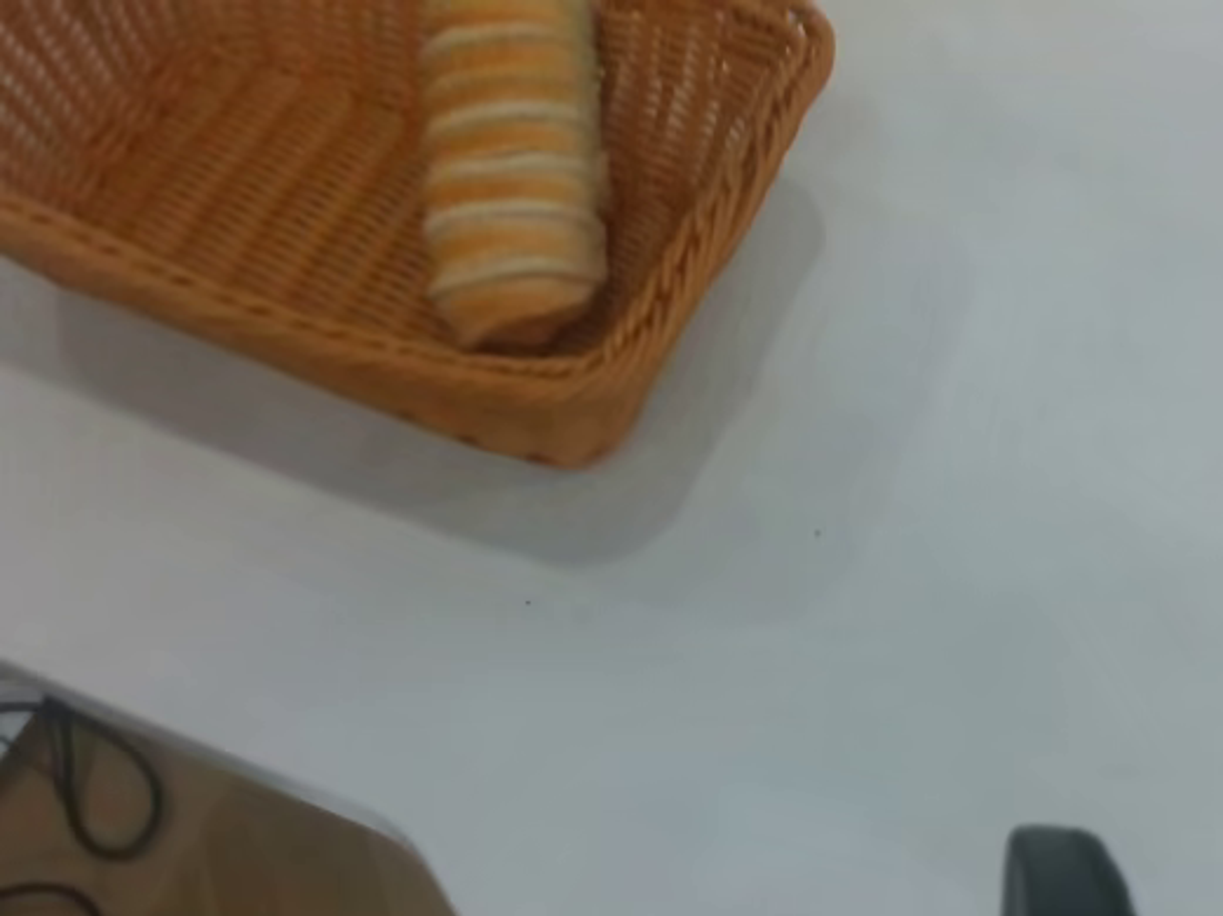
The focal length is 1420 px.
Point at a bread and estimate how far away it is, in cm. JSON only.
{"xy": [505, 151], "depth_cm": 48.3}
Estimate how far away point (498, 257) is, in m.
0.48
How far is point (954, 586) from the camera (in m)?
0.48
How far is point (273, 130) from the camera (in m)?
0.56
